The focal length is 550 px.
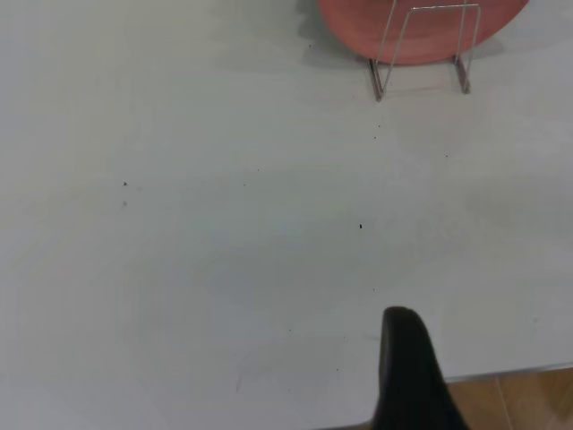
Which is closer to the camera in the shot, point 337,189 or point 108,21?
point 337,189

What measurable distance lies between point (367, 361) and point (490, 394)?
34.9cm

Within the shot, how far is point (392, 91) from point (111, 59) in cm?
28.6

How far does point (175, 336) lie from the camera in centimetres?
43.1

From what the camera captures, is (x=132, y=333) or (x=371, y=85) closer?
(x=132, y=333)

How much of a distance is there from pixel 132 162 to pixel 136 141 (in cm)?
2.3

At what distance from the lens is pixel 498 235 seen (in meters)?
0.460

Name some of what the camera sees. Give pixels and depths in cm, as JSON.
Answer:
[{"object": "plate rack", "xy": [462, 74], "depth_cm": 53.9}]

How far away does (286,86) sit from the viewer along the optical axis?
0.541 metres

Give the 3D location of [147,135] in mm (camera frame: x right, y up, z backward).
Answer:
(-137, 81, -520)

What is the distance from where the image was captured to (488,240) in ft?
1.503

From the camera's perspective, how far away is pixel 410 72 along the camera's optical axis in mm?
544

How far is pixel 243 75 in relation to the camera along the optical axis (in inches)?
21.65

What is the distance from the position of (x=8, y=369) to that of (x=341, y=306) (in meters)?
0.261

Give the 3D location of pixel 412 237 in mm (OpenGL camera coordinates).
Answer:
(101, -14, -462)

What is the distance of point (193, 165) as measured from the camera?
50.3cm

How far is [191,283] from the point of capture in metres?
0.451
